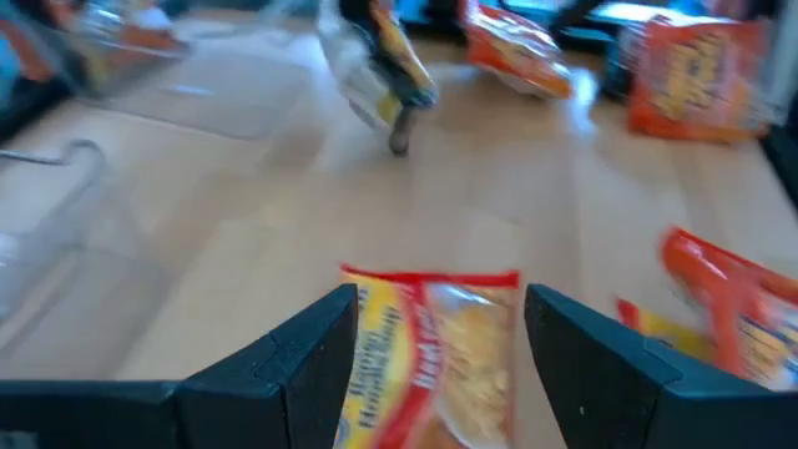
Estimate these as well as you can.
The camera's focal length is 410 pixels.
Query: After going 10 cm forward, am I still short of the red-and-yellow packet @ <696, 95>?
Result: Yes
Query: L/R offset to the red-and-yellow packet @ <696, 95> from the tips? Answer in a sentence.
Result: Lining my fingers up with the red-and-yellow packet @ <696, 95> takes a sideways move of 27.5 cm to the right.
